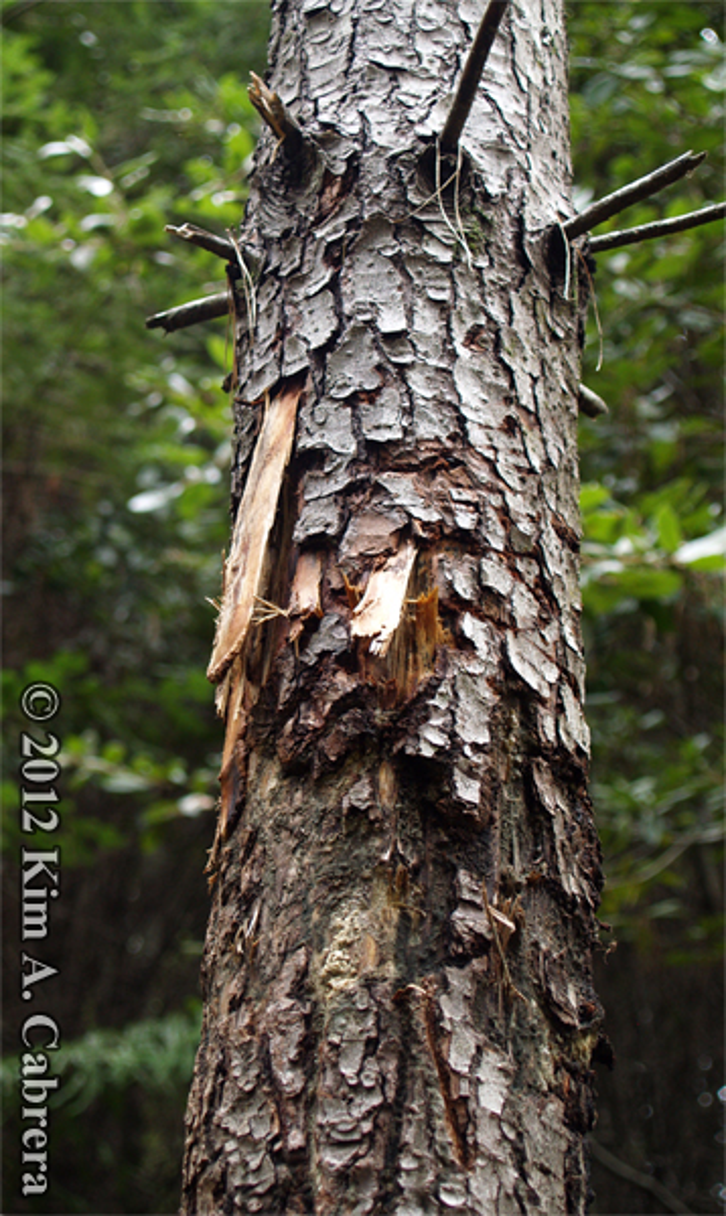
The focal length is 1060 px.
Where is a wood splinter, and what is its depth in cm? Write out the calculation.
Pixel: (254, 529)
Endpoints: (218, 681), (288, 384)
Apparent size = sqrt((288 - 218)^2 + (681 - 384)^2) = 305 px
Actual size ≈ 21.9 cm
Depth = focal length * actual size / apparent size = 1060 * 21.9 / 305 = 76.1 cm
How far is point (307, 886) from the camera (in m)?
0.659
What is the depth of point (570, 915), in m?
0.687
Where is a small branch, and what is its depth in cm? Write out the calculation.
Pixel: (631, 193)
Endpoints: (566, 232), (704, 153)
Apparent size = sqrt((704 - 566)^2 + (232 - 153)^2) = 159 px
Actual size ≈ 11.6 cm
Depth = focal length * actual size / apparent size = 1060 * 11.6 / 159 = 77.3 cm
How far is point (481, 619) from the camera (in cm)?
70.1
